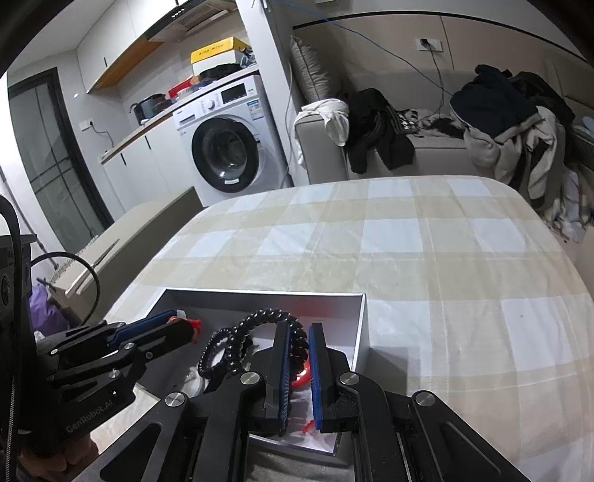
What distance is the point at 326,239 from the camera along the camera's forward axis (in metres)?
0.327

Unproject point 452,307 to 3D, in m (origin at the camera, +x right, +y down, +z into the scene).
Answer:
(0.140, 0.057, 0.184)

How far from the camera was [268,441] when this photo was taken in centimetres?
8.5

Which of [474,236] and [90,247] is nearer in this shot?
[474,236]

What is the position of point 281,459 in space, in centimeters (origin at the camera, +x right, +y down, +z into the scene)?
(-1.1, 14.7, 11.8)

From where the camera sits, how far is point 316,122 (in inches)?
37.61

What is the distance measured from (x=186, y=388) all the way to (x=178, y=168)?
1.747 meters

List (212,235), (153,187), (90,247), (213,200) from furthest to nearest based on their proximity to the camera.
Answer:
(153,187)
(213,200)
(90,247)
(212,235)

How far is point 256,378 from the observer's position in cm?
7.4

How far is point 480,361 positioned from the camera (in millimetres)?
133

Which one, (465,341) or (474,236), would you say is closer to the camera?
(465,341)

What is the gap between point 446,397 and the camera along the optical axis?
0.123 m

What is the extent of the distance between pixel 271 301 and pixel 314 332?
0.243ft

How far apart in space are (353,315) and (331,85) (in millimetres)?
1387

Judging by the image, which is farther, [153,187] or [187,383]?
[153,187]

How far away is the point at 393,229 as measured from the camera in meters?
0.306

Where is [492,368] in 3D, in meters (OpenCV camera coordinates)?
(0.151, 0.093, 0.124)

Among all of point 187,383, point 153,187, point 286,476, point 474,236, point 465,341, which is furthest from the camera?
point 153,187

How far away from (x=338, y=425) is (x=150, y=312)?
7.73 inches

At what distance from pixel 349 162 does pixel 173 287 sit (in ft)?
2.909

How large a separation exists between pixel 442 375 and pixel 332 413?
13.0 cm

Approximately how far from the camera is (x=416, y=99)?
3.792 feet

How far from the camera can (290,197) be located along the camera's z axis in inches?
19.10
